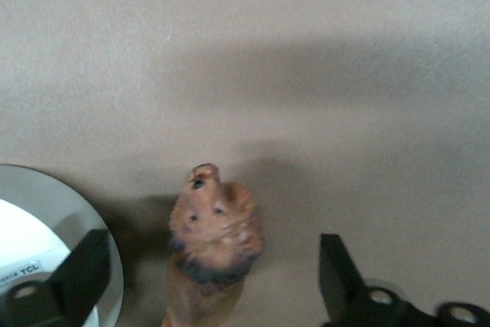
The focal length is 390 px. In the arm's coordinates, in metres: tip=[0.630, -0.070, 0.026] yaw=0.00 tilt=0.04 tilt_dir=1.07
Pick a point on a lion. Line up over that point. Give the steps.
Lion: pixel (211, 248)
Where the gripper would land: (214, 258)
Error right in the image: about 0.001 m
Error up in the image: about 0.024 m
Image right, in the arm's axes = (cos(yaw), sin(yaw)) = (cos(0.00), sin(0.00)) = (1.000, 0.000)
Image up, in the arm's axes = (-sin(yaw), cos(yaw)) = (0.000, 1.000)
Move = error right * image right + error up * image up = 0.001 * (1.000, 0.000) + 0.024 * (0.000, 1.000) = (0.001, 0.024) m
Goal = tip + move = (0.630, -0.070) + (0.001, 0.024) = (0.631, -0.046) m
Distance to move = sqrt(0.001^2 + 0.024^2) = 0.024 m
Lined up before the move (within 0.02 m)? 0.024 >= 0.02, so no
